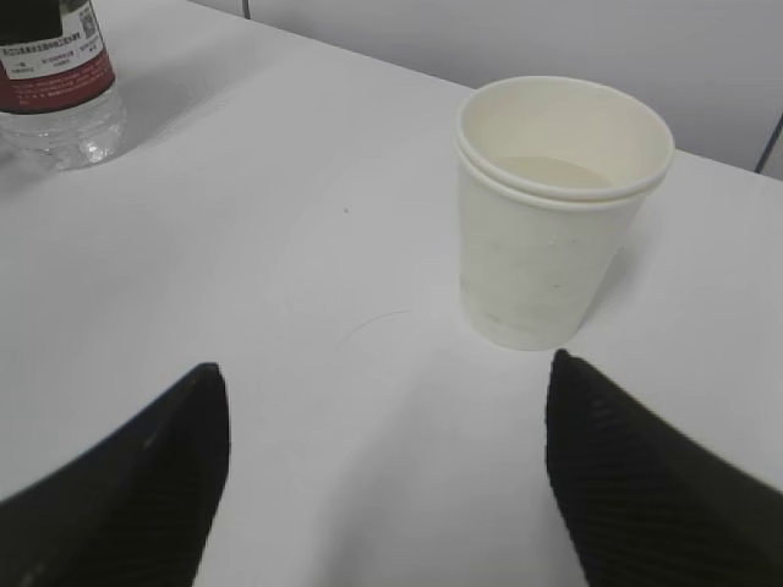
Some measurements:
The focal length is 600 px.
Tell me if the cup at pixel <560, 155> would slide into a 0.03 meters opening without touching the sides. no
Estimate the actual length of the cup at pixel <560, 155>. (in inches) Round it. 4 inches
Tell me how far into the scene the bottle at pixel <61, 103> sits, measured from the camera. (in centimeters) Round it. 31 centimeters
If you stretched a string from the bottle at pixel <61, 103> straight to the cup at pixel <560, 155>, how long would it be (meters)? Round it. 0.25 meters
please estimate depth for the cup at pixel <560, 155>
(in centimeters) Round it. 25 centimeters
